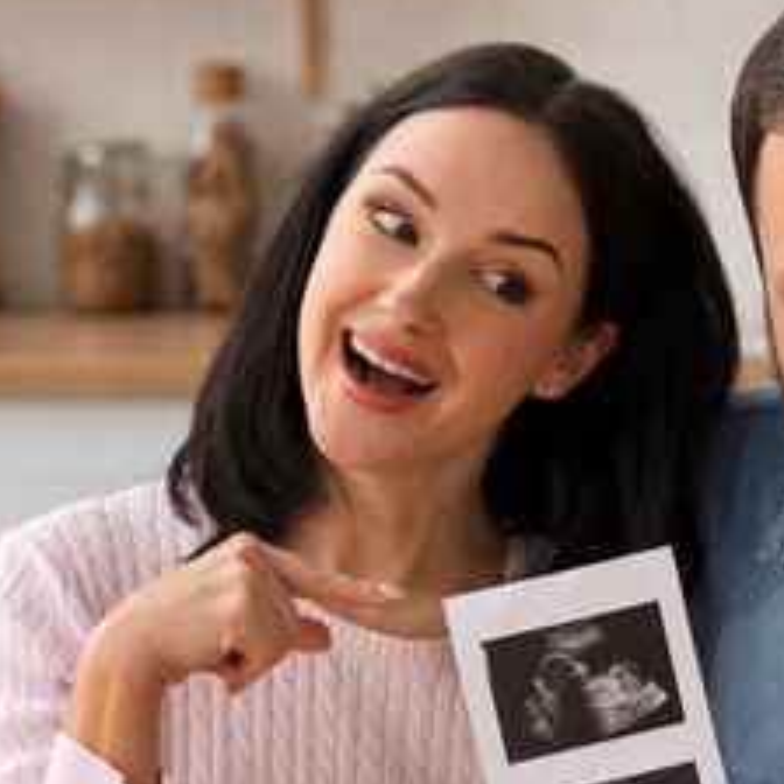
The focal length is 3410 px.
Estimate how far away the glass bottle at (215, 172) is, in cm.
433.6
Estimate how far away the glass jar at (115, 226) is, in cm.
434.8
